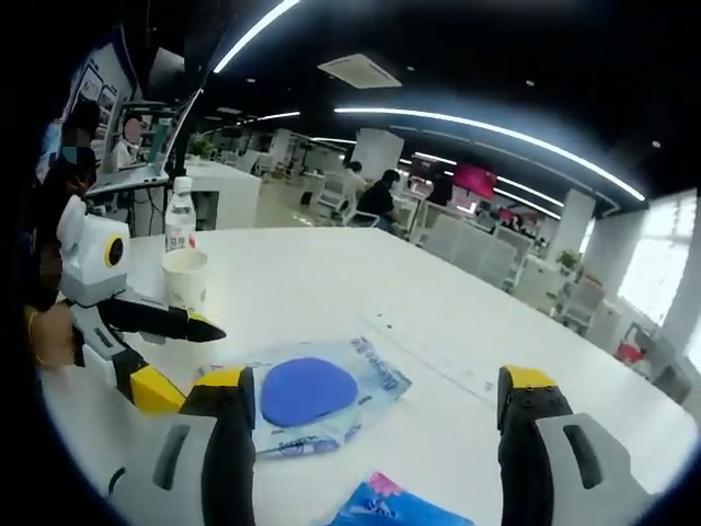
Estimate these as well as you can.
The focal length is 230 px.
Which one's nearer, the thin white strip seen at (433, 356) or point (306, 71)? thin white strip seen at (433, 356)
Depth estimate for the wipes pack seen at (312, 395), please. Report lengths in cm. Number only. 21.0
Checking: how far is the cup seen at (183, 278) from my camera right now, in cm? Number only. 21.3
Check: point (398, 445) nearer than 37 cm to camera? Yes.
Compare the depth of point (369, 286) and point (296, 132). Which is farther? point (296, 132)
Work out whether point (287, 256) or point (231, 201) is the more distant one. point (231, 201)
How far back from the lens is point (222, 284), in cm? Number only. 35.1
